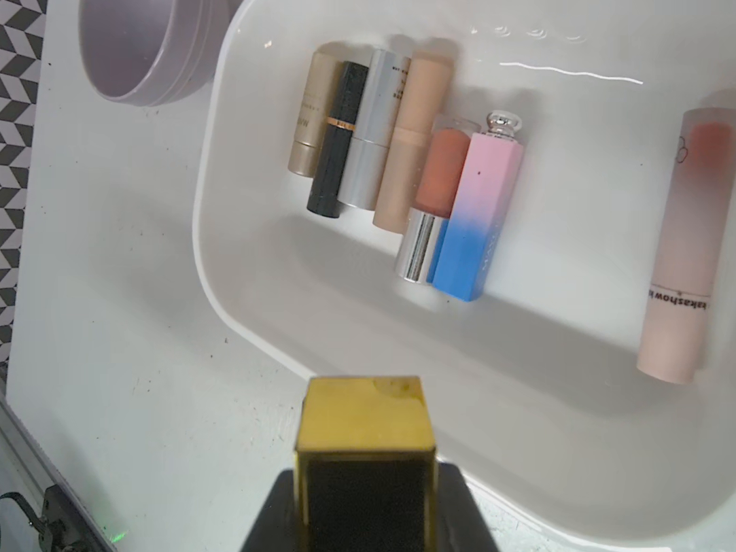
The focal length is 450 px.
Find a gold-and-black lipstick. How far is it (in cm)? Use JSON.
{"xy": [364, 434], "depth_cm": 7.6}
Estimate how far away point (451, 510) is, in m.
0.071
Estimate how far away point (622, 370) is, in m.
0.188
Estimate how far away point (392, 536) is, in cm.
7.3
